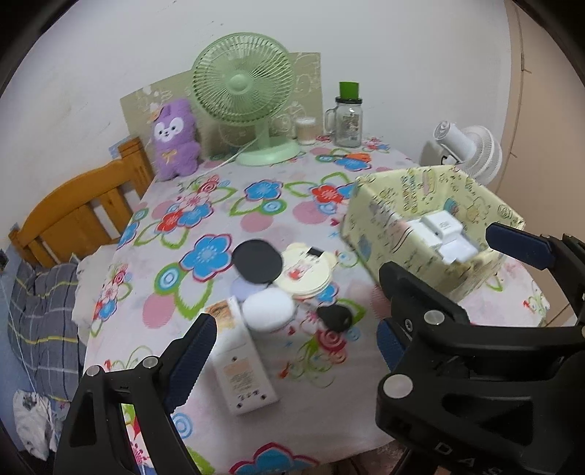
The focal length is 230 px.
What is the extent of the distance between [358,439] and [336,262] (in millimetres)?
207

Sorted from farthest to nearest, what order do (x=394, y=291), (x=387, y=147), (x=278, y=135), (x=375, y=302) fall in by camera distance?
(x=278, y=135) → (x=387, y=147) → (x=375, y=302) → (x=394, y=291)

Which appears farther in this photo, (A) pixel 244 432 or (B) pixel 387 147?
(B) pixel 387 147

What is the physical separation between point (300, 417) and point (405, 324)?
150 mm

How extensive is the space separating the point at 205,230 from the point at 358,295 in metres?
0.258

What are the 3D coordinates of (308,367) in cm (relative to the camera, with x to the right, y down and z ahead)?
(1.2, 10.7, 19.5)

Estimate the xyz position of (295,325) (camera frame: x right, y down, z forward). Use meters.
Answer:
(0.001, 0.073, 0.227)

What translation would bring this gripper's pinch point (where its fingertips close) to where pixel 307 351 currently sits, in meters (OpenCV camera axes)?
(0.013, 0.060, 0.076)

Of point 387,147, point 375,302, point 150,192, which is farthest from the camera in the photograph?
point 387,147

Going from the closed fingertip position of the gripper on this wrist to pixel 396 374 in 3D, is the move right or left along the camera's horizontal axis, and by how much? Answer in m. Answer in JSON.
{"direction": "right", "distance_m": 0.027}

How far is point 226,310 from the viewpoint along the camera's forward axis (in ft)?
0.728

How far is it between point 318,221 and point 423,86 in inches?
29.25

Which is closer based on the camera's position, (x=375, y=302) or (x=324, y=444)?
(x=324, y=444)

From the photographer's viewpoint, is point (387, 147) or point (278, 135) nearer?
point (387, 147)

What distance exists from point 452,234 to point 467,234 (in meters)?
0.043

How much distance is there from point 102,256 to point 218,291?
439mm

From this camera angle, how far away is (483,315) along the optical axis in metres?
0.200

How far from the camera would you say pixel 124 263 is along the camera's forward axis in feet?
1.026

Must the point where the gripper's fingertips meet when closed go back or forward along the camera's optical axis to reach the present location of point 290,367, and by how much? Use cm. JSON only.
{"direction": "forward", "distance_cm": 6.6}

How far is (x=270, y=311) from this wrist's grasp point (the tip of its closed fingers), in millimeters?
97

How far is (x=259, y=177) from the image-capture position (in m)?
0.460

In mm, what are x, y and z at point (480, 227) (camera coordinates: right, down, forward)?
(271, -41, 244)

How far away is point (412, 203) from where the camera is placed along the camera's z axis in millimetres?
283

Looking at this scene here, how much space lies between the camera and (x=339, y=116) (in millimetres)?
499

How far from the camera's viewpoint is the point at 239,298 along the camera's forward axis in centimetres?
24.6

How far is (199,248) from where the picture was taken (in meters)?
0.321

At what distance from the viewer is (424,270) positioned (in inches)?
6.29
